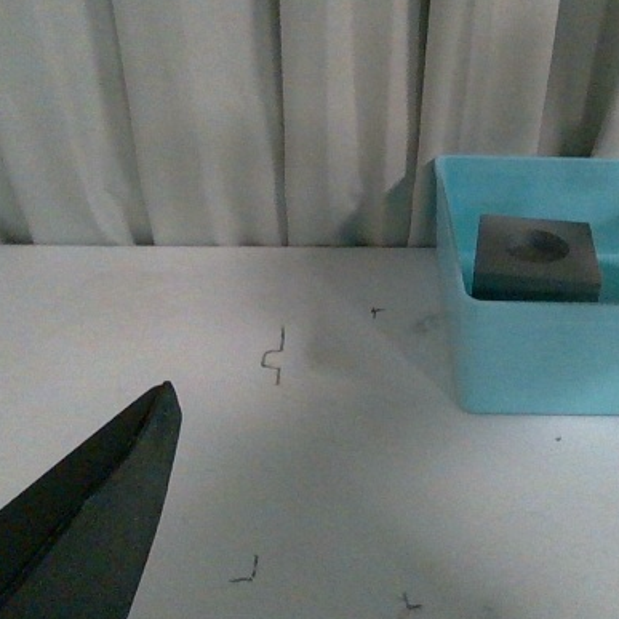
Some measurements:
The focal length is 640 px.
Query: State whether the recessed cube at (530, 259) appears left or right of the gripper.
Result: Right
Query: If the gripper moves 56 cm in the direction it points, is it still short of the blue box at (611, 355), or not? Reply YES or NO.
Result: NO
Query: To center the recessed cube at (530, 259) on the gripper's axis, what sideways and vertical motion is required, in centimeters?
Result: 11.2 cm right and 17.0 cm down
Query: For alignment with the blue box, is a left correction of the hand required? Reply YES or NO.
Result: NO
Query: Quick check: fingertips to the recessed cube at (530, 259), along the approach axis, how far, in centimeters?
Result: 33.2 cm
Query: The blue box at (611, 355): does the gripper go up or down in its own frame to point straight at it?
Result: Down
